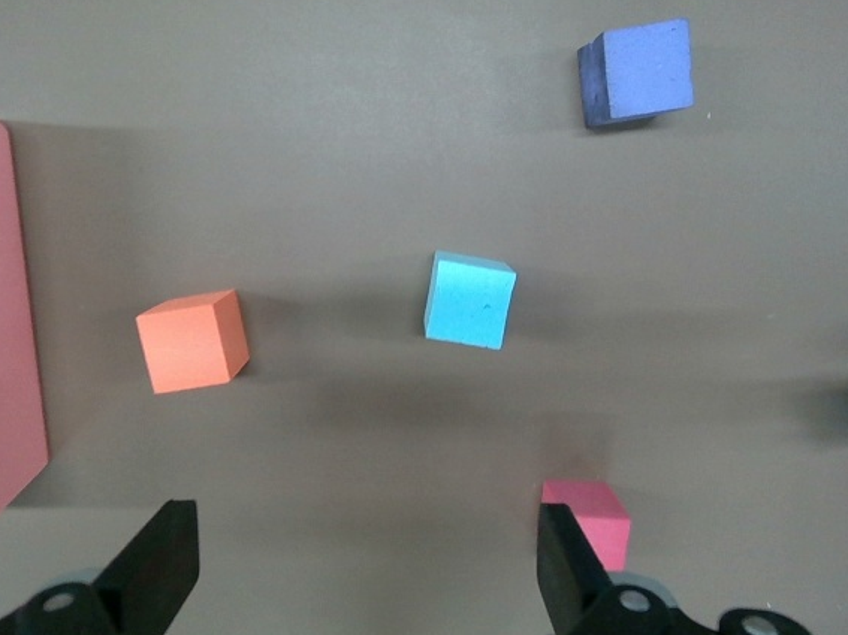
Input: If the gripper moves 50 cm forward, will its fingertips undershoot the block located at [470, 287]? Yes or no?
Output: no
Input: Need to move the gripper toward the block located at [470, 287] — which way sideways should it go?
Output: right
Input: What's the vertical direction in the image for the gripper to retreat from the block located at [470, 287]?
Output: down
